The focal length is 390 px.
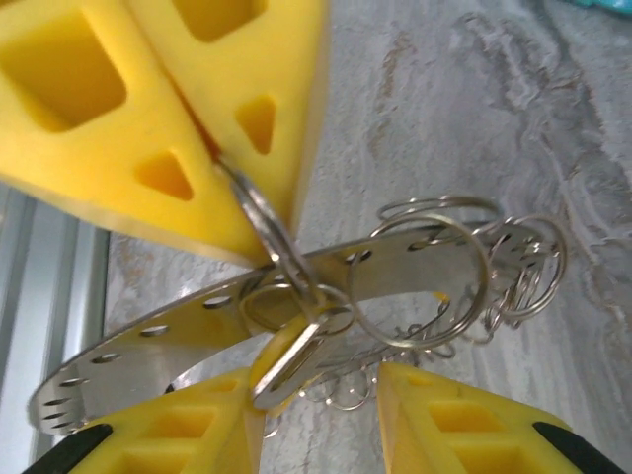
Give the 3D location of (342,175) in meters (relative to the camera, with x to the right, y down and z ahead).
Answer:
(0.015, -0.038, 0.237)

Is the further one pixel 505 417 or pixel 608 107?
pixel 608 107

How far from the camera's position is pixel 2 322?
21.0 cm

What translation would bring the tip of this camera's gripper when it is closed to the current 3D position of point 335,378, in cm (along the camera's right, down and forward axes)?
(0.7, 3.1, 8.8)

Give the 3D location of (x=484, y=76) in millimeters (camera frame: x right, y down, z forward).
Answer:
(117, -112, 267)

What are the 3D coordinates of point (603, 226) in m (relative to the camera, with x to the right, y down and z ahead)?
(0.157, -0.006, 0.210)

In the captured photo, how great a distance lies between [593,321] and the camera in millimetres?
187

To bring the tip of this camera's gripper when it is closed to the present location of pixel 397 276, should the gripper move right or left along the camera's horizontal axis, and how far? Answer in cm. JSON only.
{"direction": "right", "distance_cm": 1.7}

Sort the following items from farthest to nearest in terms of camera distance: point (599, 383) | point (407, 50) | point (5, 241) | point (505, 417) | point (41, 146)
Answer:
1. point (407, 50)
2. point (5, 241)
3. point (599, 383)
4. point (505, 417)
5. point (41, 146)

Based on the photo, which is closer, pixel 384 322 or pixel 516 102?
pixel 384 322

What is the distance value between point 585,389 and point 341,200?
0.497 feet

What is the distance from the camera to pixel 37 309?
0.696 feet

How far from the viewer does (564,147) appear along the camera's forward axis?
0.772 ft

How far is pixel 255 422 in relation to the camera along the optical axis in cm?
8.3

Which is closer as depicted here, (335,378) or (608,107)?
(335,378)

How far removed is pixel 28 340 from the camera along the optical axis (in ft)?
0.671

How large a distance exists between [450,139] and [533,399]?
0.153 meters

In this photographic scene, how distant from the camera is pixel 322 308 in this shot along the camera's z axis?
0.075 m

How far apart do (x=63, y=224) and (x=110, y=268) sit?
4.9 centimetres

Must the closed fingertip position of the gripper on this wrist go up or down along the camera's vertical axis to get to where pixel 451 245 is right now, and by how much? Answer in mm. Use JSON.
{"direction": "up", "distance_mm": 34}

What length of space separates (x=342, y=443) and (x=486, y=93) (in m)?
0.234

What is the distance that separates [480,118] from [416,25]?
4.06 inches

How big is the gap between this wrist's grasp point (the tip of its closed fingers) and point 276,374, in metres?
0.017

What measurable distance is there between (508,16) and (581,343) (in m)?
0.249

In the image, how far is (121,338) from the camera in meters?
0.080

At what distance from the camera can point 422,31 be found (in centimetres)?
29.3

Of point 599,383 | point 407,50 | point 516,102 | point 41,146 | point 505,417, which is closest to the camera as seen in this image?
point 41,146
